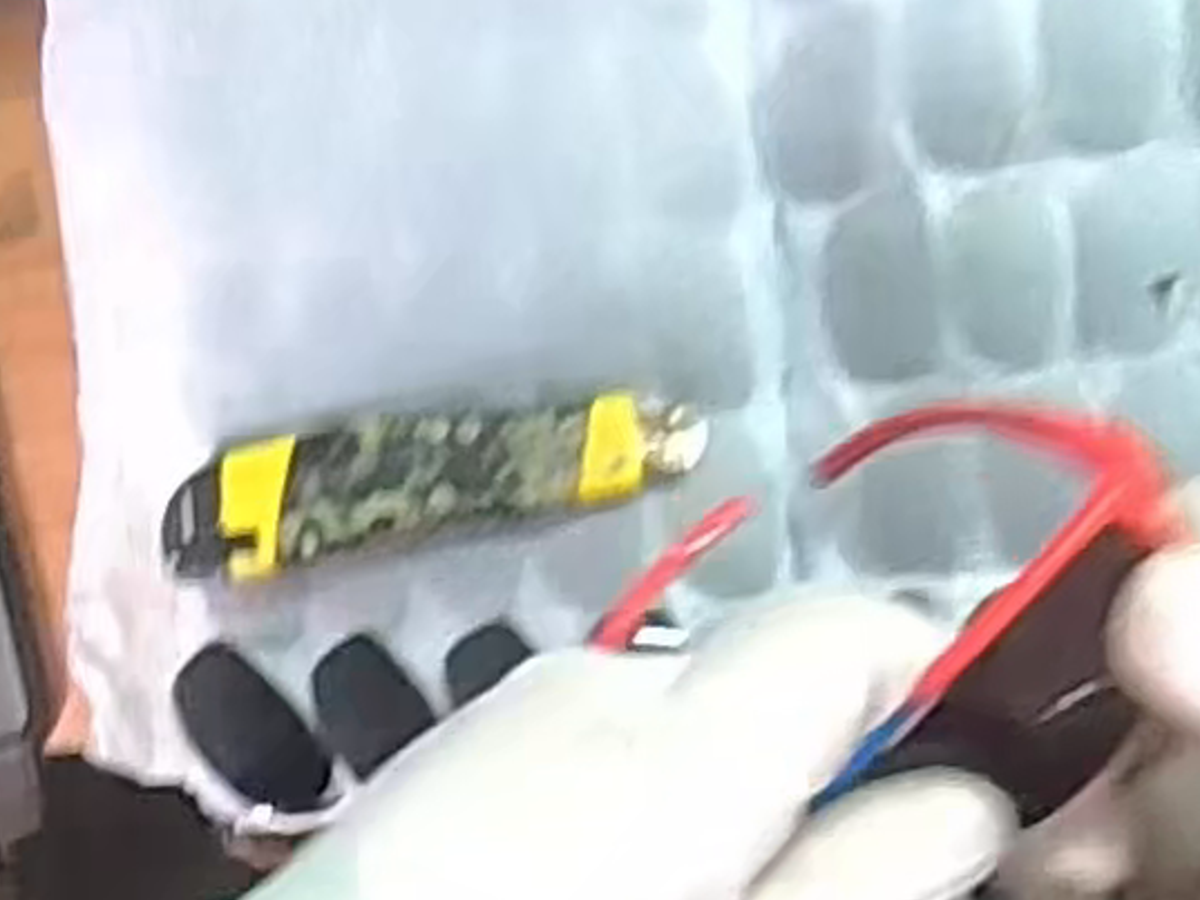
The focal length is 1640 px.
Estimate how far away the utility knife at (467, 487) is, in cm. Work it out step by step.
Opposite edges: (160, 532), (702, 418)
Real size across the view ≈ 16.2 cm
Size in pixels = √((702 - 160)² + (532 - 418)²) = 554 px
Distance from the camera = focal length × real size / size in pixels = 1640 × 16.2 / 554 = 48.0 cm
